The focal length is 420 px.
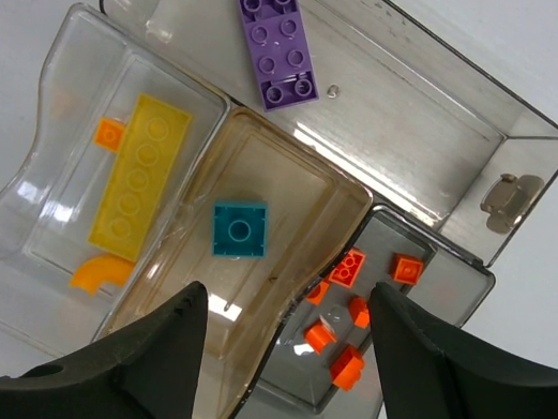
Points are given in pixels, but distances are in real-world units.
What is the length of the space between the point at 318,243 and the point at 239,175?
2.56 inches

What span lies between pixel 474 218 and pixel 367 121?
3.43 inches

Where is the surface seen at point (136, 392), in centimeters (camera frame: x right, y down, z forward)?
(-2.7, 3.5, 8.0)

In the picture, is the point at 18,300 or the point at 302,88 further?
the point at 18,300

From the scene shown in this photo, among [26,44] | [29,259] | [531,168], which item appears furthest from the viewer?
[29,259]

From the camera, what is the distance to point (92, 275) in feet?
0.872

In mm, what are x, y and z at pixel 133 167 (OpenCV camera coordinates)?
(-85, -24, 250)

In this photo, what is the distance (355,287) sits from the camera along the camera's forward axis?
0.915ft

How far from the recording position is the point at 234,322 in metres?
0.283

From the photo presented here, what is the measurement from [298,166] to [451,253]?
0.343 ft

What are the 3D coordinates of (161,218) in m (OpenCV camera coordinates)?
(-0.072, 0.005, 0.259)

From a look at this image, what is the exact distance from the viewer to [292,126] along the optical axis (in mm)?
258

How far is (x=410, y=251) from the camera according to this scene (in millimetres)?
276

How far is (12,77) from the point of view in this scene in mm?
250

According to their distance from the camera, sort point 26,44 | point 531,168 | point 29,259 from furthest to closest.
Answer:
point 29,259
point 26,44
point 531,168

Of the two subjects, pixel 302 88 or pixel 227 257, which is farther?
pixel 227 257

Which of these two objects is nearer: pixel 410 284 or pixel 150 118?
pixel 150 118

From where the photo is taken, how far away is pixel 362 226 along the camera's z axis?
20.5 cm

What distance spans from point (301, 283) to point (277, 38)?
0.134 metres

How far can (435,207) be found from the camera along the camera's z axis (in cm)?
27.1

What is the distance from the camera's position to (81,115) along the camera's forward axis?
0.255 m

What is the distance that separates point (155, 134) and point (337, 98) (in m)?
0.110

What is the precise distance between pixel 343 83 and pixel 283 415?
0.220 meters
